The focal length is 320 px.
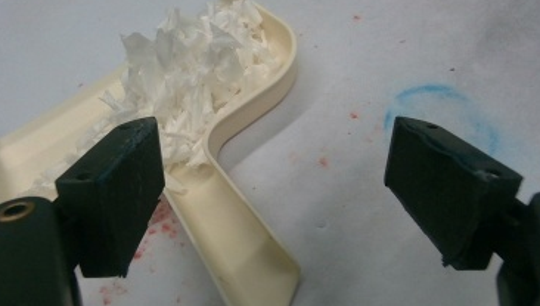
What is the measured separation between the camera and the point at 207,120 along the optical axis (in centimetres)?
15.3

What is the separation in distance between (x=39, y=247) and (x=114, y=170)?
2.2 centimetres

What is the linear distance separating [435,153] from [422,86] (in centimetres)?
8.9

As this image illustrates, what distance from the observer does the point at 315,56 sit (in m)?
0.18

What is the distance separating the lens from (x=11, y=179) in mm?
176

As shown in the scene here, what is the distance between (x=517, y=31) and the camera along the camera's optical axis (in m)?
0.17

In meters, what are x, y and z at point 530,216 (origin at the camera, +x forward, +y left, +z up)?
(0.067, -0.053, -0.013)

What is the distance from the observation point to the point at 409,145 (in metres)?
0.09

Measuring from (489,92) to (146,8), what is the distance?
0.23 m

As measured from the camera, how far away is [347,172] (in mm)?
142

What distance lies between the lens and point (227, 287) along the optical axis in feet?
0.41

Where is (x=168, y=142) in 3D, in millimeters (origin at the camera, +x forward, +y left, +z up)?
(151, 48, 5)

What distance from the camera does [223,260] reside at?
131 millimetres

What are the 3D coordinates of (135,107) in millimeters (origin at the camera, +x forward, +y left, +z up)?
(153, 66, 22)

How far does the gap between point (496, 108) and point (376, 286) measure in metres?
0.10

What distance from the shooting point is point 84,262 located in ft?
0.24

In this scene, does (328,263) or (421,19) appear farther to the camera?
(421,19)

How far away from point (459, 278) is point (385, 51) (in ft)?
0.38

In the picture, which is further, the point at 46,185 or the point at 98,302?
the point at 46,185

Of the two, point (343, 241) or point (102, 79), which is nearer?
point (343, 241)

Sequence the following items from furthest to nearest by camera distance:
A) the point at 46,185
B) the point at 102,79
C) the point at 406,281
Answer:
1. the point at 102,79
2. the point at 46,185
3. the point at 406,281

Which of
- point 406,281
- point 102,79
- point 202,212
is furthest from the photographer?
point 102,79

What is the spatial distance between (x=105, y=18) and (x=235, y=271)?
0.733 feet
